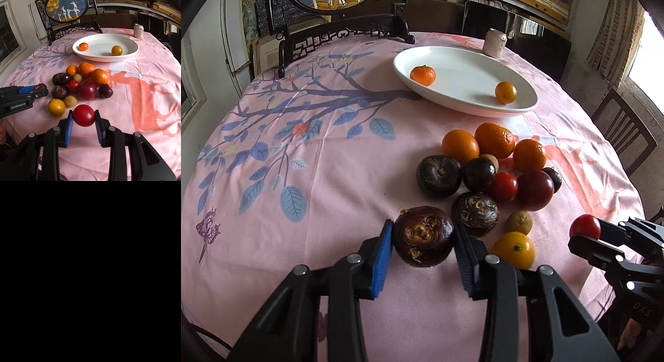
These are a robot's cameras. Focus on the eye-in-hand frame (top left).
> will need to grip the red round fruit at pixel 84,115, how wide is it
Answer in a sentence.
The real width of the red round fruit at pixel 84,115 is roughly 0.029 m.
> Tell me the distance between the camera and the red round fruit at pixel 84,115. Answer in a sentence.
The red round fruit at pixel 84,115 sits 0.103 m from the camera.
